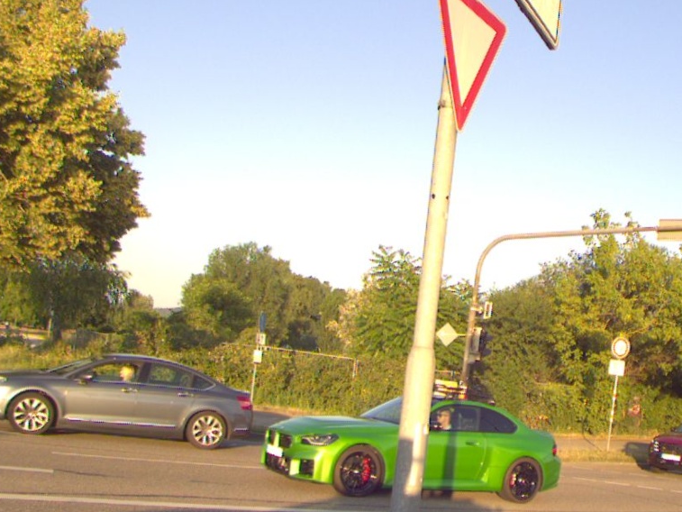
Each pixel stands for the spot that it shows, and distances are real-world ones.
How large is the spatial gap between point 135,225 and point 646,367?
2438cm

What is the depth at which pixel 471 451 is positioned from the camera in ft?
39.7

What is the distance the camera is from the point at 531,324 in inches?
1248

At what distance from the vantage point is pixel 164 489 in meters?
10.4

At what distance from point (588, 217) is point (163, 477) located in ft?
80.2

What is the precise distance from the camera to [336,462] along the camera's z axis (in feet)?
37.6

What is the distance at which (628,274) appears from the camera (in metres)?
33.1

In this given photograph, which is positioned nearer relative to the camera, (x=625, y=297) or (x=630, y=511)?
(x=630, y=511)

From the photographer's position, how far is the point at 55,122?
2015cm

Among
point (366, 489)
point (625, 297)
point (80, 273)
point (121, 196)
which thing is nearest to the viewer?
point (366, 489)

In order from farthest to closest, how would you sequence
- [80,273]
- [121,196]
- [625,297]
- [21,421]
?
[80,273]
[625,297]
[121,196]
[21,421]

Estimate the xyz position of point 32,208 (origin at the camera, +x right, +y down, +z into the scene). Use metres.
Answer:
(-6.80, -0.92, 21.23)

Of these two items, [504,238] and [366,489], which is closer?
[366,489]

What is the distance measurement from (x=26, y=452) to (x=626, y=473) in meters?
15.0

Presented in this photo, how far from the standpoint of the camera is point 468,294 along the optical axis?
32838mm

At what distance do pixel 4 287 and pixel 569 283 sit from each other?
105ft

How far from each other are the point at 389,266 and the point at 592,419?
967 cm

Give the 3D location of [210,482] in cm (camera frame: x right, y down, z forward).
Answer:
(-169, 283, 1155)

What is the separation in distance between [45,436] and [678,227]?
13311 mm

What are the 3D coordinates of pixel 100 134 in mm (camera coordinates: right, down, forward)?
(-5214, -2483, 20993)

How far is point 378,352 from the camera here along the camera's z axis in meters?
32.9

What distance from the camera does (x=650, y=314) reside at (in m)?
32.2

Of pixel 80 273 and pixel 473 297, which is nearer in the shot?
pixel 473 297
